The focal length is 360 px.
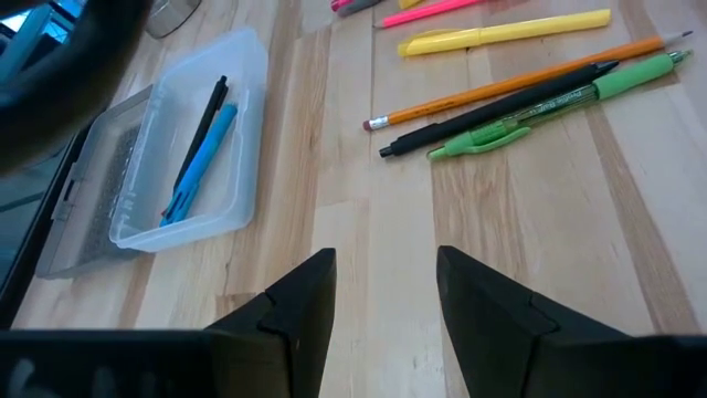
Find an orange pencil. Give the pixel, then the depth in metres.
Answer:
(519,80), 0.222 metres

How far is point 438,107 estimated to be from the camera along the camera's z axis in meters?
0.244

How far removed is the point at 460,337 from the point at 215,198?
278mm

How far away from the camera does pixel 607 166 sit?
0.183 metres

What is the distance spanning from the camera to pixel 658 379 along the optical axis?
0.037m

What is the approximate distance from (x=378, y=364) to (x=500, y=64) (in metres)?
0.205

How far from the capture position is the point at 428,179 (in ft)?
0.752

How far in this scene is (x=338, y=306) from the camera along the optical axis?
221 mm

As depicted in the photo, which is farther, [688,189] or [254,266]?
[254,266]

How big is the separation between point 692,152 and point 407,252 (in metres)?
0.148

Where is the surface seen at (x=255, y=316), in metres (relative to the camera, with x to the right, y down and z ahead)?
(-0.018, 0.021, 0.064)

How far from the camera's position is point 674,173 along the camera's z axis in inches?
6.64

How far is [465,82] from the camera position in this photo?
24.7 centimetres

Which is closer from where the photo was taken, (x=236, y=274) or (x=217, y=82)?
(x=236, y=274)

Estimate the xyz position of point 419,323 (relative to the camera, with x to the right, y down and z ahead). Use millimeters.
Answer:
(34, 66, 195)

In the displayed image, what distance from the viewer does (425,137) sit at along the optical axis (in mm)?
236

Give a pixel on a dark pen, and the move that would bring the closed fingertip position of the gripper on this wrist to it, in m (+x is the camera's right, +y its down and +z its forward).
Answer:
(486, 114), offset (0.071, -0.074, 0.113)

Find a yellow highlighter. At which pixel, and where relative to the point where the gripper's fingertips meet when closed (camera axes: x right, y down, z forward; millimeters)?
(503, 34), offset (90, -134, 132)

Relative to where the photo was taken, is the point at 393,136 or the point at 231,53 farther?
the point at 231,53

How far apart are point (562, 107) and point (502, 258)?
96 mm
